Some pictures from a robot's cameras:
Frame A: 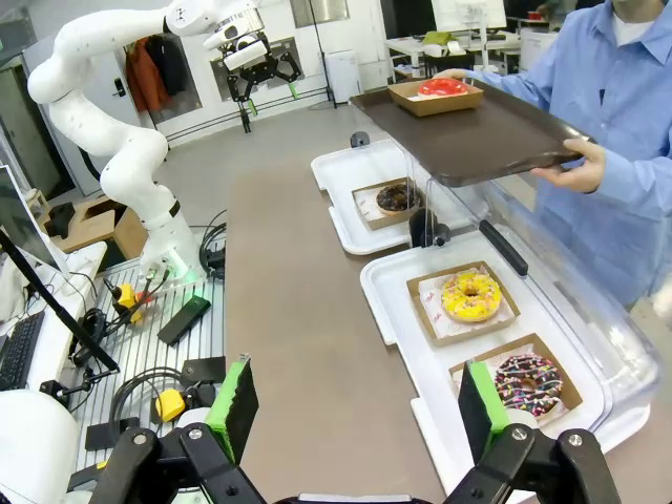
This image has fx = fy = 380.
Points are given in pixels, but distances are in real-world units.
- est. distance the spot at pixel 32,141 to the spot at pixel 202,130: 2327mm
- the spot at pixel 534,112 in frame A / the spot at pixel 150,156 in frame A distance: 853mm
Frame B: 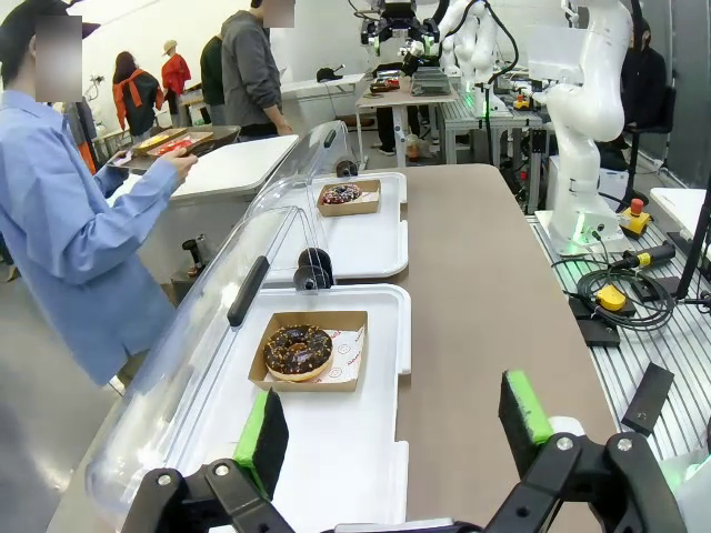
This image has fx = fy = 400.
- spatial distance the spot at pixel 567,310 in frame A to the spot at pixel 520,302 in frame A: 204mm
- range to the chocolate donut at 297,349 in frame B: 525mm
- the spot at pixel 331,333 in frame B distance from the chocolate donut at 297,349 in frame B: 63mm
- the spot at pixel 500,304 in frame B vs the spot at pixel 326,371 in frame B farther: The spot at pixel 500,304 in frame B
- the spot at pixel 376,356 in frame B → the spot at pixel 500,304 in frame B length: 215mm
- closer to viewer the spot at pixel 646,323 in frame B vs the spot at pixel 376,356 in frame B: The spot at pixel 376,356 in frame B
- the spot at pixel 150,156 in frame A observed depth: 851mm
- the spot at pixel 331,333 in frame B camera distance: 568mm
